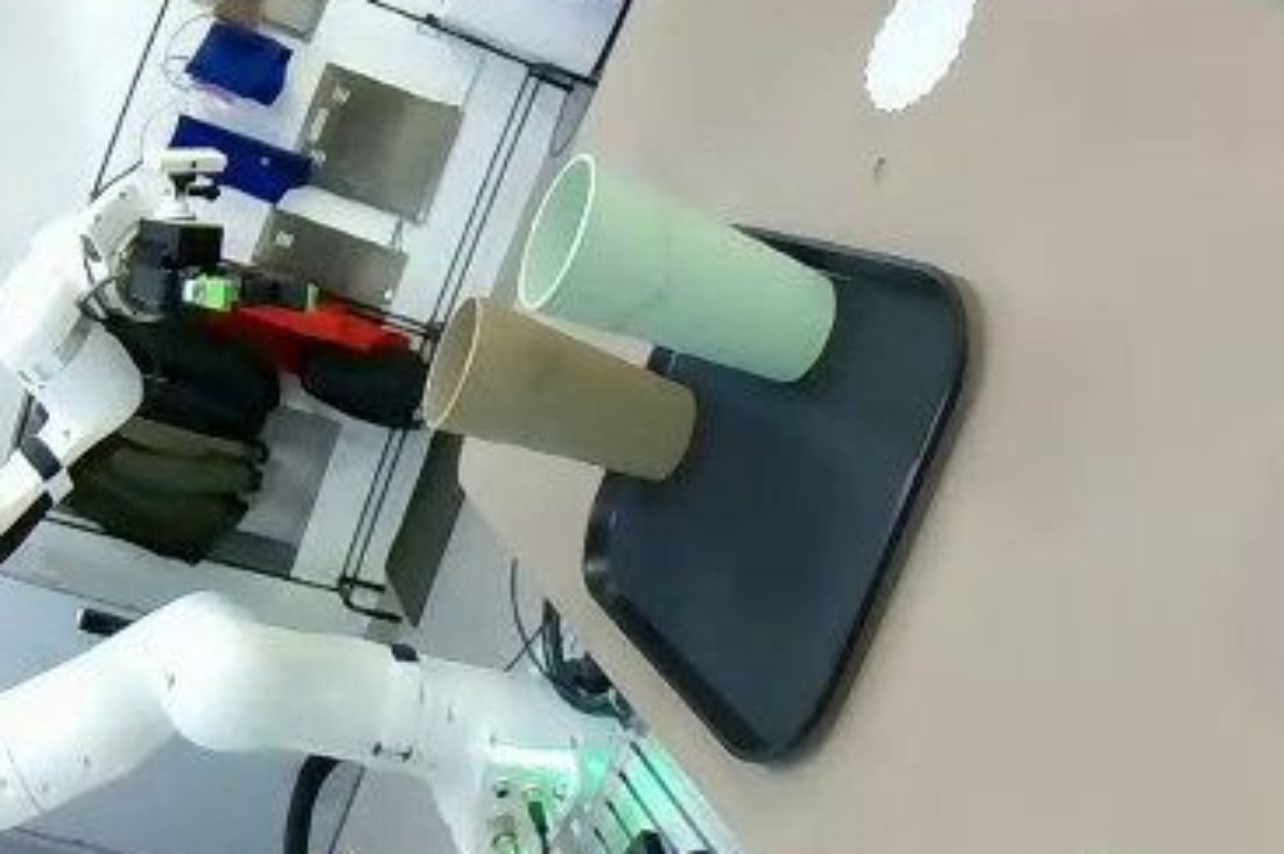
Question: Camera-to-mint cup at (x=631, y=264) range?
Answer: 24.4 inches.

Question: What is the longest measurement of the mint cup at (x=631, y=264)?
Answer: 6.8 inches.

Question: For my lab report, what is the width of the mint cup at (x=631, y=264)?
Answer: 2.9 inches.

